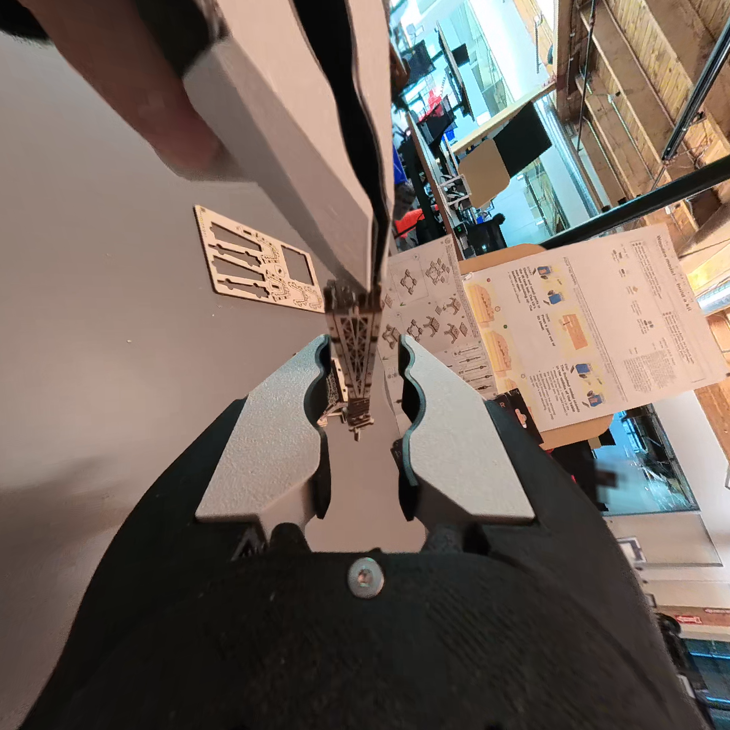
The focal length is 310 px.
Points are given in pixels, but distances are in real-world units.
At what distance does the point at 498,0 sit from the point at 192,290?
7.636 m

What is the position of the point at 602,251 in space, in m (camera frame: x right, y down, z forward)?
(0.413, -0.197, 0.532)

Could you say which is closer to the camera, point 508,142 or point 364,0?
point 364,0

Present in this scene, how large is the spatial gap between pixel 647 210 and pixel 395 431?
0.841 metres

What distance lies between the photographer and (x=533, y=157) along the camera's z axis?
5.352 feet

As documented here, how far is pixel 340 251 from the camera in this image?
3.33 inches

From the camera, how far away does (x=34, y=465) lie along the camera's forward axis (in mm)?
151

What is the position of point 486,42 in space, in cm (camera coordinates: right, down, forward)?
(197.5, -525.2, 498.0)

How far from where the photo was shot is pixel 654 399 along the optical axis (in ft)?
1.595

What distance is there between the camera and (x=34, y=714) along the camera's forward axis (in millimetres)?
40

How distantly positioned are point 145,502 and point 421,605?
0.058 meters

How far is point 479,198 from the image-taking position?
187.3cm

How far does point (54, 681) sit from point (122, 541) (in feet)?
0.062

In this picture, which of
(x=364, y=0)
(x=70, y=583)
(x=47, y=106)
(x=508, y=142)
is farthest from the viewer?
(x=508, y=142)

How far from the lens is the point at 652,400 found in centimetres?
48.5

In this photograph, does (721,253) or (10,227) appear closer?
(10,227)

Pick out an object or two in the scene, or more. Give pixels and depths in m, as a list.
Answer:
- wooden tower model (351, 351): 0.117 m

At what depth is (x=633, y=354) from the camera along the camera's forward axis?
0.500 meters
